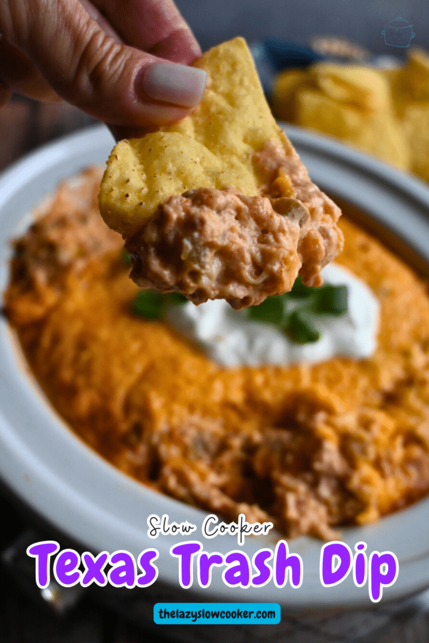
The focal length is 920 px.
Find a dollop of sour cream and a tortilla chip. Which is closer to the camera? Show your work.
Dollop of sour cream: pixel (274, 343), depth ≈ 31.0 cm
Tortilla chip: pixel (193, 144), depth ≈ 21.8 cm
Comparison: 21.8 < 31.0
Closer to the camera: tortilla chip
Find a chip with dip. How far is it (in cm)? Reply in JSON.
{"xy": [220, 196], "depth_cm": 19.8}
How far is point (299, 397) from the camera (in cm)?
29.9
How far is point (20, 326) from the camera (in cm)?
32.5
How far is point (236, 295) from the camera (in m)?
0.20
